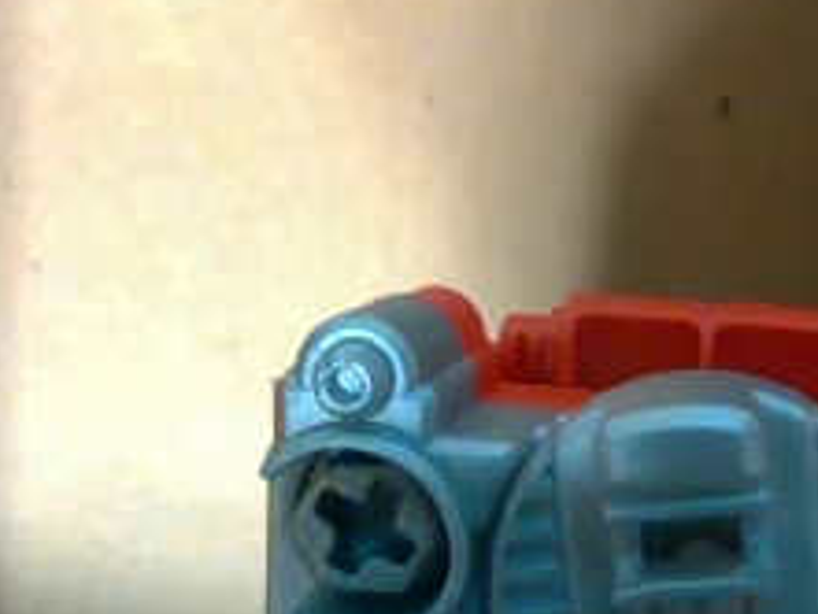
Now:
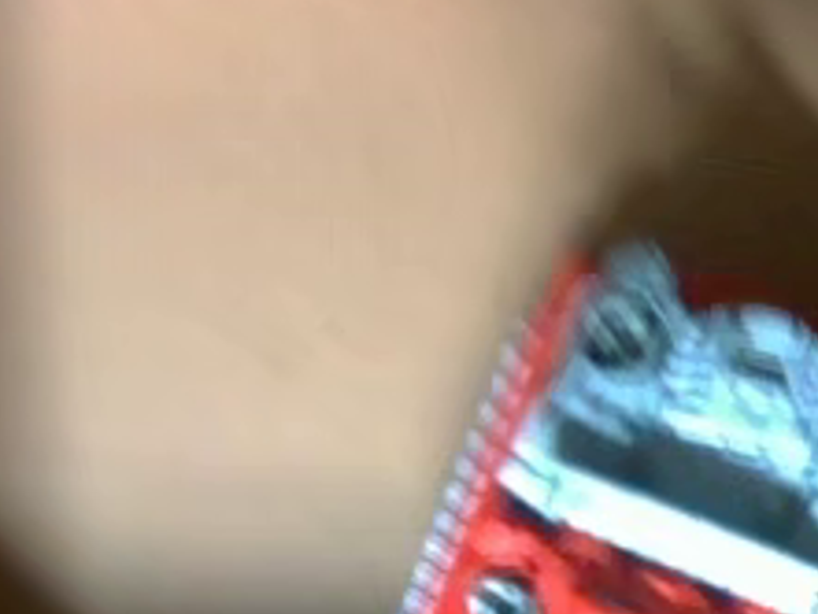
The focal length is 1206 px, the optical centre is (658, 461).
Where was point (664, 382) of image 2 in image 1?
moved
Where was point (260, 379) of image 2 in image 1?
[235, 390]
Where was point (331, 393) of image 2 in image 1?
hidden
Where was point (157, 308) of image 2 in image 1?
[127, 300]
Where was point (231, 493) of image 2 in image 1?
[187, 514]
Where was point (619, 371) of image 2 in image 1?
moved
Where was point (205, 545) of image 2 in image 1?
[151, 570]
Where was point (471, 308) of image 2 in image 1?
hidden
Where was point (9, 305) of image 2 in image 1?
out of view
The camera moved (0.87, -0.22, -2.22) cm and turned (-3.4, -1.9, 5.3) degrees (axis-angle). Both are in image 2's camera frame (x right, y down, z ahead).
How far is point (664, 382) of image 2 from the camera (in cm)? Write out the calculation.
Same point in image 1: it moved, so can't triangulate
Depth by eye ≈ 16.0 cm
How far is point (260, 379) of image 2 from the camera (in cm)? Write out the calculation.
Same point in image 1: (235, 390)
Lens distortion: small
With the camera's turn undone = (235, 390) rotated by (3.4, 1.9, -5.3) degrees = (270, 357)
Shift in y = 357 - 379 = -22 px
Pixels from centre = 357 - 461 = -104 px
Depth = (focal length * move down - pixels from centre * move ahead) / shift = (1206 * (-0.22) - (-104) * (-2.22)) / (-22) = (-265.32 - 230.88) / (-22) = -496.2 / (-22) = 22.6 cm
